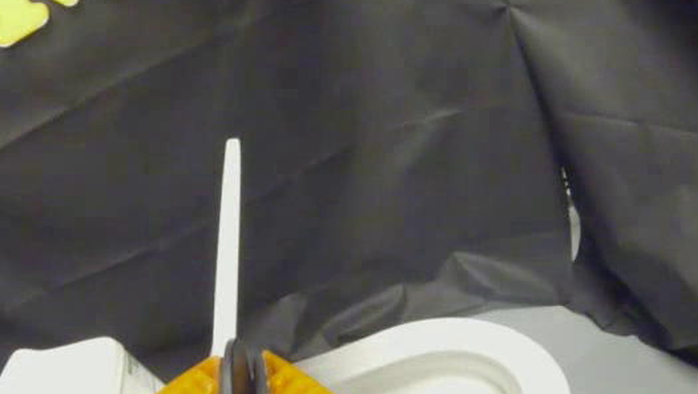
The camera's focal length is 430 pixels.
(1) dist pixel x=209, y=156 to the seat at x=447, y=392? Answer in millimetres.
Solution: ~701 mm.
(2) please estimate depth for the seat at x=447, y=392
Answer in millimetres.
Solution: ~573 mm.
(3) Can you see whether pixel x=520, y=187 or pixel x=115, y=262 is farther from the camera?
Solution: Pixel x=520, y=187.
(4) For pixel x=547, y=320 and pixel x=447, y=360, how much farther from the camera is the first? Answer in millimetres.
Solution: ~487 mm.
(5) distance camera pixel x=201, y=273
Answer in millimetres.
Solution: ~1003 mm.
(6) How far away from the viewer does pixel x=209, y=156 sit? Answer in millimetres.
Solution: ~879 mm.
